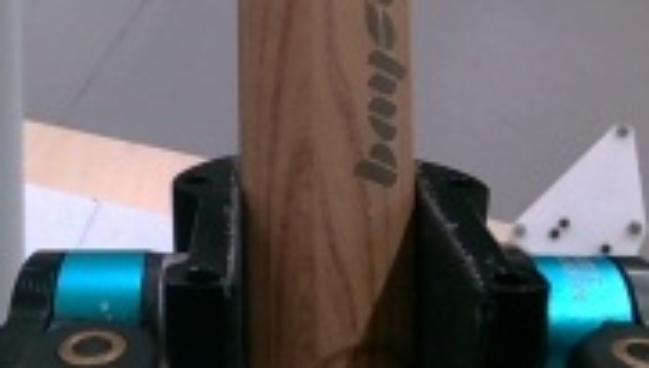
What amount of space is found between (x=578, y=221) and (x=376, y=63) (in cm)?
30.6

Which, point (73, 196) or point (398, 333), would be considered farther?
point (73, 196)

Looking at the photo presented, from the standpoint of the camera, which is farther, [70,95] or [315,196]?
[70,95]

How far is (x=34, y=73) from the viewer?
1762 mm

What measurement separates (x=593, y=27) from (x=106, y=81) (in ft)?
5.511

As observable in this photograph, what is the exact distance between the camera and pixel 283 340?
0.092 metres

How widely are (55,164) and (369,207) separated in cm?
57.1

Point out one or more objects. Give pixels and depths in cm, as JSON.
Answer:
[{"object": "handle", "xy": [322, 99], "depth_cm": 9.2}]

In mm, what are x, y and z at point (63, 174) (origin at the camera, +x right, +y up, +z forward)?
(-210, 7, 608)

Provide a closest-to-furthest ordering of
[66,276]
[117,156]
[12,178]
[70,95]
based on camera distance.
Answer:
[66,276], [12,178], [117,156], [70,95]

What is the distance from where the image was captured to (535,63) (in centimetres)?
237.1

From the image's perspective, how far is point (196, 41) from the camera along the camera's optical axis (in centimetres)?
204.7

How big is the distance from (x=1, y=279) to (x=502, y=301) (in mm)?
233

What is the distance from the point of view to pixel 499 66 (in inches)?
90.80

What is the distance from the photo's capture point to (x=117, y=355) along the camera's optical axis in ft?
0.222

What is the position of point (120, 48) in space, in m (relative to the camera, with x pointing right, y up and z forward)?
(-0.515, 0.342, 1.931)

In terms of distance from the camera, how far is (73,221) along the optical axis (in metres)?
0.546

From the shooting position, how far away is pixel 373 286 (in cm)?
9.3
